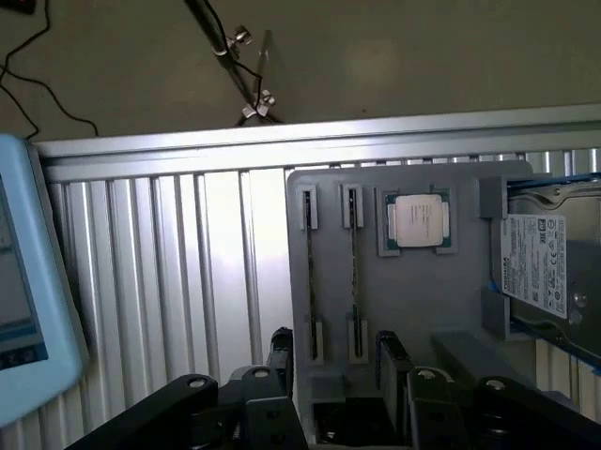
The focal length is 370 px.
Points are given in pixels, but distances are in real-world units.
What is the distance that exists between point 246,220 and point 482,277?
8.19 inches

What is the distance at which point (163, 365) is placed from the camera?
12.92 inches

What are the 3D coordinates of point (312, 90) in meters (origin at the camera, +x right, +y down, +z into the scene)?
(0.039, -0.447, 1.186)

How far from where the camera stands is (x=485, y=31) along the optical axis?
1184 mm

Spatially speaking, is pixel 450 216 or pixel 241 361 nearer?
pixel 450 216

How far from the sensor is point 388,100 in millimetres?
1191

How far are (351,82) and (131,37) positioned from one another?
73.9 centimetres

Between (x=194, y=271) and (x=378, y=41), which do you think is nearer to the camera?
(x=194, y=271)

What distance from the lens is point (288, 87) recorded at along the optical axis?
118.5 centimetres

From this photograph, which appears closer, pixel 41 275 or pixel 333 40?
pixel 41 275

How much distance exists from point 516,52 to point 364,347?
1.286 metres

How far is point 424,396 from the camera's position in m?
0.092

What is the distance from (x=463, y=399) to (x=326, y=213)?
8.70 inches

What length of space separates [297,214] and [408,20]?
1.161 m

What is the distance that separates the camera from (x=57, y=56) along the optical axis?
1.215 m

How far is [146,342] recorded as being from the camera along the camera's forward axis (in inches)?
13.00

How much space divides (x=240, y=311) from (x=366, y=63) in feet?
3.571

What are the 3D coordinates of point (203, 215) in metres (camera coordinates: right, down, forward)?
(-0.085, -0.012, 0.325)

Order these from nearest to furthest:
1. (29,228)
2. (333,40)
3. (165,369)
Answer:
(29,228), (165,369), (333,40)

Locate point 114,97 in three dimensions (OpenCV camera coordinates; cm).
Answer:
(-61.4, -43.8, 121.1)

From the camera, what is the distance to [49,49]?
1216 millimetres

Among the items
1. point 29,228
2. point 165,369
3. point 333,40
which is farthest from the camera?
point 333,40

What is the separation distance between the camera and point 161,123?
120.9 centimetres
